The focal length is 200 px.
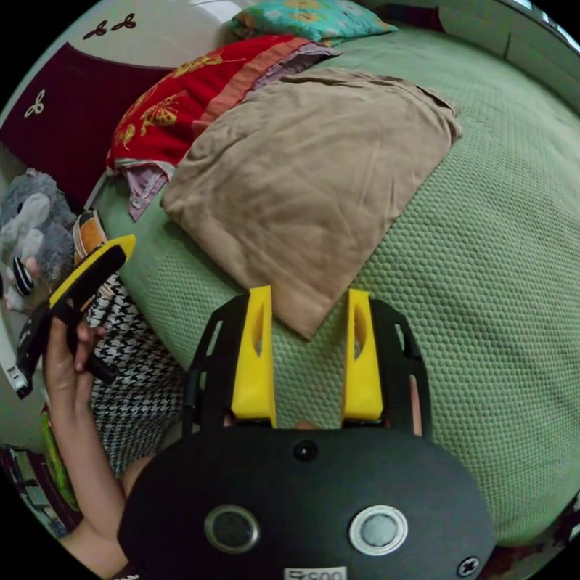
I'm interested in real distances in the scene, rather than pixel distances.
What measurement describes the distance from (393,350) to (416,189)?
14.5 centimetres

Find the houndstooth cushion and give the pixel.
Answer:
(133, 372)

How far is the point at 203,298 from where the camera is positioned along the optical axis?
0.20m

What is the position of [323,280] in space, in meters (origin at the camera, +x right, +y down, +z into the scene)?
(0.026, -0.007, 0.155)

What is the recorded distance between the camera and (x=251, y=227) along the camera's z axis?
0.17m

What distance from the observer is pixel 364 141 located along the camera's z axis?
0.479ft

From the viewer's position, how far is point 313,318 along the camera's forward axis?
0.517 feet

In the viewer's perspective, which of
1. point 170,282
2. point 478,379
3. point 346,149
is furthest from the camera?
point 170,282

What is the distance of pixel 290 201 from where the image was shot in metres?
0.16

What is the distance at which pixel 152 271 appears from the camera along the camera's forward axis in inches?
9.40

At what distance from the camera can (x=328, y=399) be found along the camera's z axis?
14.5cm

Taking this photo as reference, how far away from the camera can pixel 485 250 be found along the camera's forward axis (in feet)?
0.37

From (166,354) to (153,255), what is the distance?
0.29 metres

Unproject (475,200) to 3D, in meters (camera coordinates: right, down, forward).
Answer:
(0.162, -0.081, 0.120)

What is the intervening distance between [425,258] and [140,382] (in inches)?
23.75

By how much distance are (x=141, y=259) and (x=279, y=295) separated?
0.23 m

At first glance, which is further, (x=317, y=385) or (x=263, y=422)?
(x=317, y=385)
